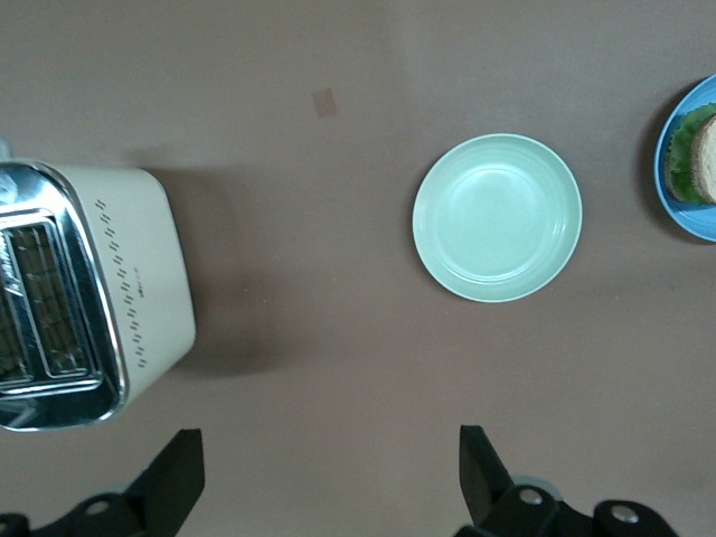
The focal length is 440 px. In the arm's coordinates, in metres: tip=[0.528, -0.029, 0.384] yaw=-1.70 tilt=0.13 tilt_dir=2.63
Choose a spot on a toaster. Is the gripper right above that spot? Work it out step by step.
Toaster: pixel (97, 312)
Going straight down, the gripper lands at: (368, 256)
Error right in the image ≈ -0.237 m
Error up in the image ≈ -0.016 m
Image right, in the arm's axes = (cos(yaw), sin(yaw)) = (cos(-1.70), sin(-1.70)) = (-0.129, -0.992)
Image up, in the arm's axes = (-sin(yaw), cos(yaw)) = (0.992, -0.129)
Move = error right × image right + error up × image up = -0.237 × (-0.129, -0.992) + (-0.016) × (0.992, -0.129) = (0.015, 0.237) m
Goal = tip + move = (0.528, -0.029) + (0.015, 0.237) = (0.543, 0.208) m
Distance to move = √(0.015² + 0.237²) = 0.237 m
Lined up (within 0.02 m)? 0.237 ≥ 0.02, so no
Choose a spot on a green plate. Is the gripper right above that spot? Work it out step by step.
Green plate: pixel (498, 204)
Going straight down, the gripper lands at: (368, 256)
Error right in the image ≈ 0.158 m
Error up in the image ≈ 0.064 m
Image right, in the arm's axes = (cos(yaw), sin(yaw)) = (cos(-1.70), sin(-1.70)) = (-0.129, -0.992)
Image up, in the arm's axes = (-sin(yaw), cos(yaw)) = (0.992, -0.129)
Move = error right × image right + error up × image up = 0.158 × (-0.129, -0.992) + 0.064 × (0.992, -0.129) = (0.043, -0.165) m
Goal = tip + move = (0.528, -0.029) + (0.043, -0.165) = (0.571, -0.194) m
Distance to move = √(0.043² + (-0.165)²) = 0.171 m
Lined up (within 0.02 m)? 0.171 ≥ 0.02, so no
